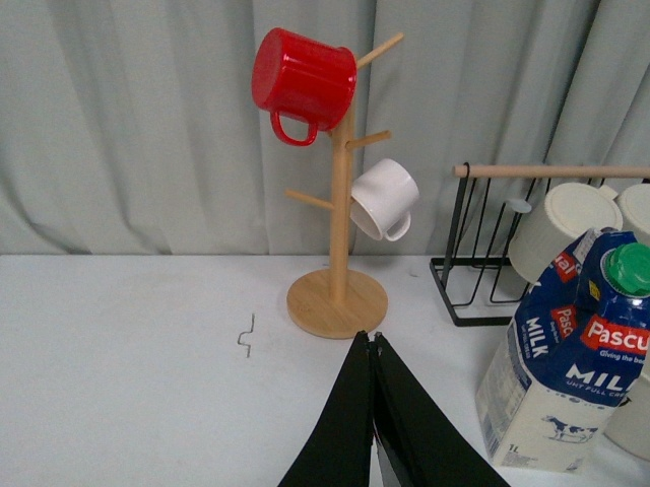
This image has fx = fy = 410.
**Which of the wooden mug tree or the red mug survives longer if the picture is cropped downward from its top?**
the wooden mug tree

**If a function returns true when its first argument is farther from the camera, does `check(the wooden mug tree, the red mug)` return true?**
yes

